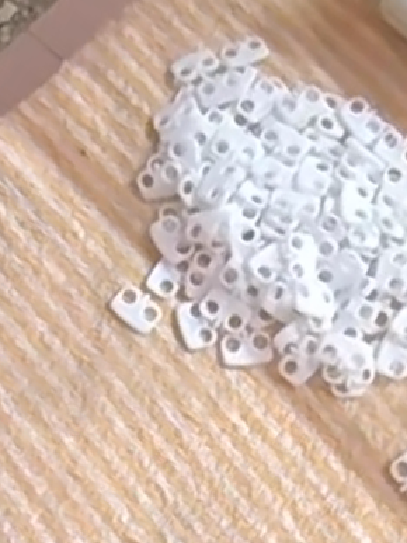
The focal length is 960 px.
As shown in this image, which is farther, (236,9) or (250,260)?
(236,9)

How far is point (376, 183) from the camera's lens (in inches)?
14.41

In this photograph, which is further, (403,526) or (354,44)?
(354,44)

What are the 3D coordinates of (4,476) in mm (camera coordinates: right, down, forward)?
(-71, 73, 335)

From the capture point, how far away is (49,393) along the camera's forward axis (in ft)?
1.132

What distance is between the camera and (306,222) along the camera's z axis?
0.356 meters

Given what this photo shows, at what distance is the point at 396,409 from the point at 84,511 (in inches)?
4.60

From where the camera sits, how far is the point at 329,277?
0.354 meters

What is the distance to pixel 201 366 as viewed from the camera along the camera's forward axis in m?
0.349

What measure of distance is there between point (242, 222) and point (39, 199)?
79 mm

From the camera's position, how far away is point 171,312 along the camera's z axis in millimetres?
354

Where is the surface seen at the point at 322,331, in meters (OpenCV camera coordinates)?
(0.043, 0.022, 0.349)

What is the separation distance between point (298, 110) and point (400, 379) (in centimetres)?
10.9

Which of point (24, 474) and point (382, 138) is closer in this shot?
point (24, 474)

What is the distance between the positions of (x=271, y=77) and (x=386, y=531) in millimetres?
176

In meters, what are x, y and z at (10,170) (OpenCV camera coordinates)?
(-0.075, -0.039, 0.370)

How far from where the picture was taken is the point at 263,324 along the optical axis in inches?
13.83

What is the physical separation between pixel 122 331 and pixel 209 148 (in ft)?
0.252

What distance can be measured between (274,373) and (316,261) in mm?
44

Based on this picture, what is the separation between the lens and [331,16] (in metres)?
0.396

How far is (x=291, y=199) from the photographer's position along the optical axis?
358 mm
